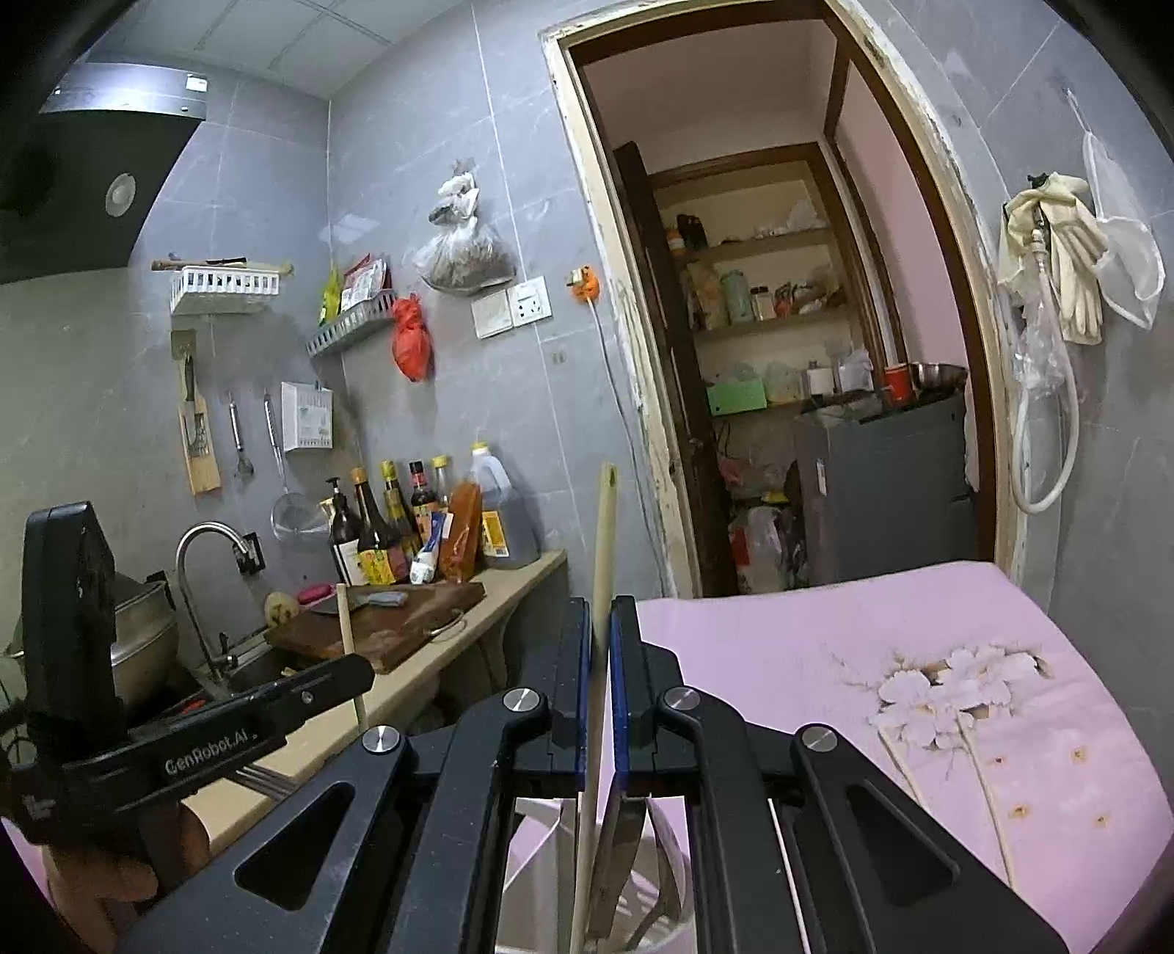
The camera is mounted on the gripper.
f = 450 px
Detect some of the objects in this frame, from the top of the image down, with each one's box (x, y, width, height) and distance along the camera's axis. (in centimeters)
1. red plastic bag: [392, 293, 40, 89], 86.6 cm
2. metal strainer: [263, 391, 66, 159], 87.0 cm
3. large plastic oil jug: [471, 443, 69, 126], 85.5 cm
4. wooden cutting board: [266, 582, 219, 92], 57.1 cm

